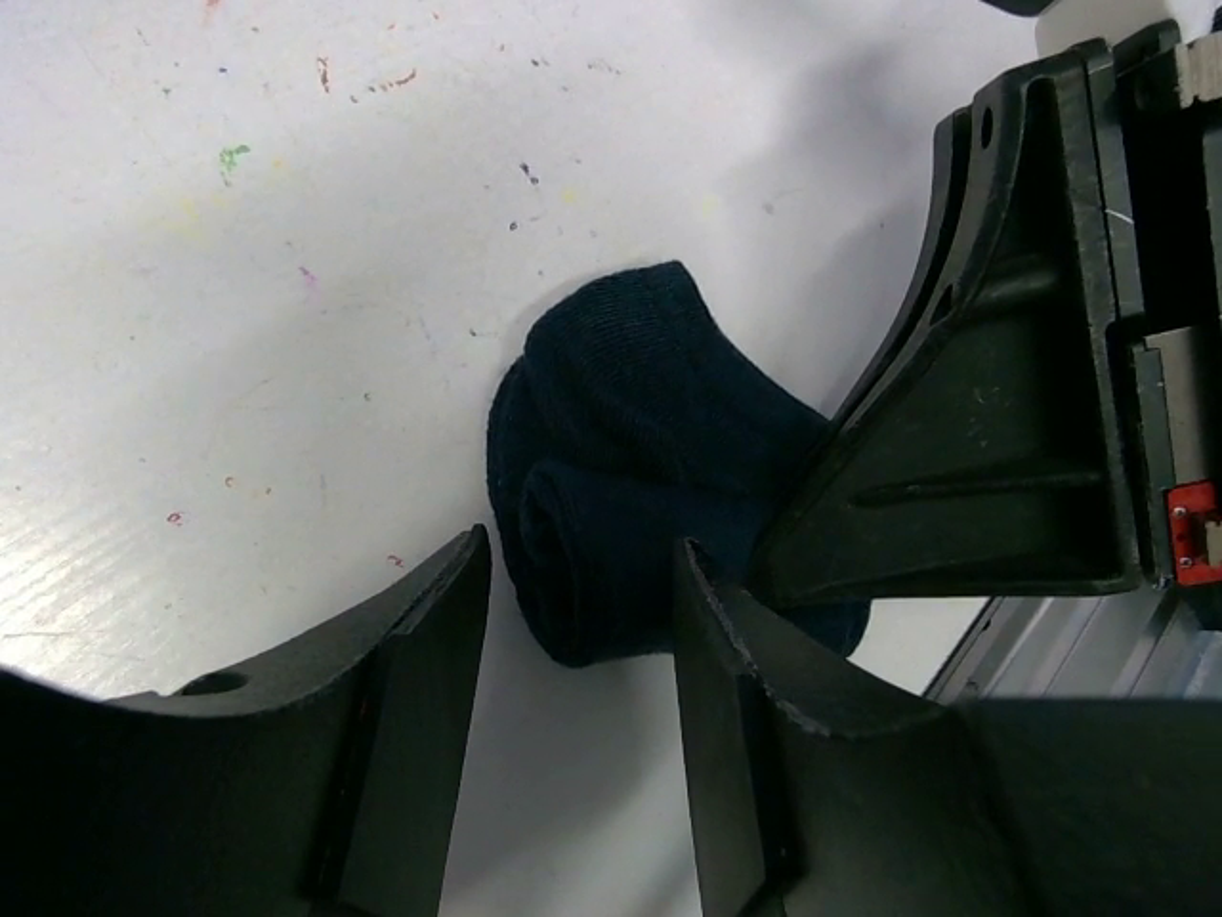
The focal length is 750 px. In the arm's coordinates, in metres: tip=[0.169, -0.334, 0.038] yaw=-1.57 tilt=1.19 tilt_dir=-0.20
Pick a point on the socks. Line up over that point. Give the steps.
Socks: pixel (631, 488)
Going straight down, the gripper lands at: (555, 559)
Error right in the picture ~ 0.019 m
Error up in the picture ~ 0.018 m
Picture right, in the arm's axes = (cos(yaw), sin(yaw)) = (cos(-1.57), sin(-1.57)) = (0.001, -1.000)
Picture up, in the arm's axes = (-sin(yaw), cos(yaw)) = (1.000, 0.001)
Move = error right * picture right + error up * picture up = 0.019 * (0.001, -1.000) + 0.018 * (1.000, 0.001) = (0.018, -0.019) m
Goal = tip + move = (0.169, -0.334) + (0.018, -0.019) = (0.187, -0.353) m
Distance to move = sqrt(0.018**2 + (-0.019)**2) = 0.026 m
Lined up to begin with (within 0.02 m)? 0.026 >= 0.02, so no
